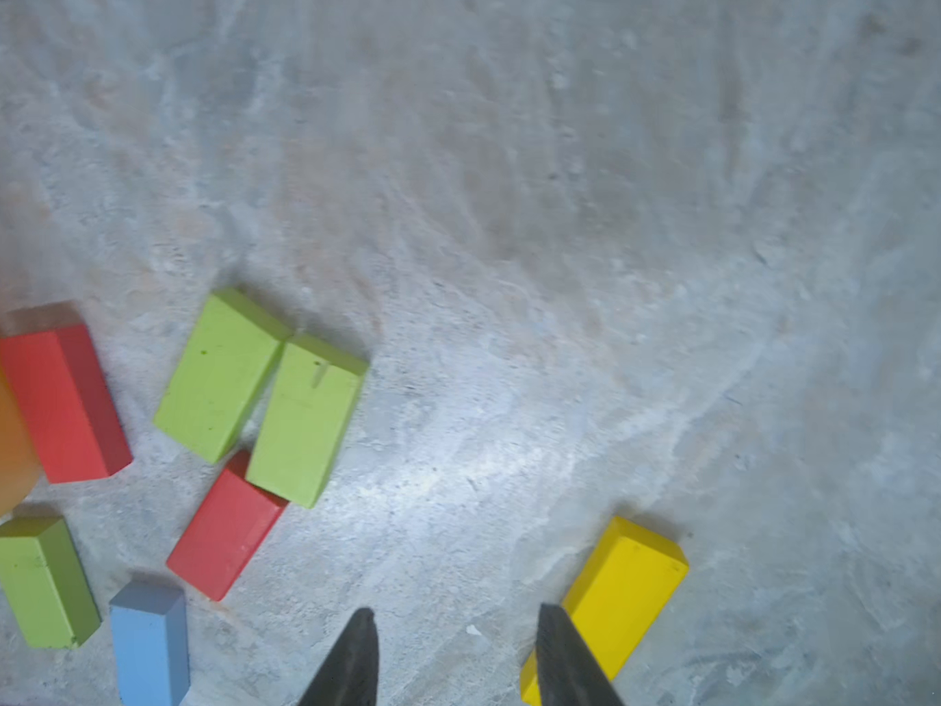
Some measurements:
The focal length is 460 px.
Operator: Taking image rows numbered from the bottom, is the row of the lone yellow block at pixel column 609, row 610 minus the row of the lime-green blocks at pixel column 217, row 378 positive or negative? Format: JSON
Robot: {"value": "negative"}
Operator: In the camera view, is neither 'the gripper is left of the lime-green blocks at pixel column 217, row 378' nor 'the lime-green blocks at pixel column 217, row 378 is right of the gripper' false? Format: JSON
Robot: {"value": "no"}
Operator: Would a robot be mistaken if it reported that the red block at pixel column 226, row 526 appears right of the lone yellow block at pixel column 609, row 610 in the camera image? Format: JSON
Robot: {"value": "yes"}
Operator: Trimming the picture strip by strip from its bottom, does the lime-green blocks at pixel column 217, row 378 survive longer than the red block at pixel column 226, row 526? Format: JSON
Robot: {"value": "yes"}
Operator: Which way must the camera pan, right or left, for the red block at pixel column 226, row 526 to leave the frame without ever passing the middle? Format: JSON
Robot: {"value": "right"}
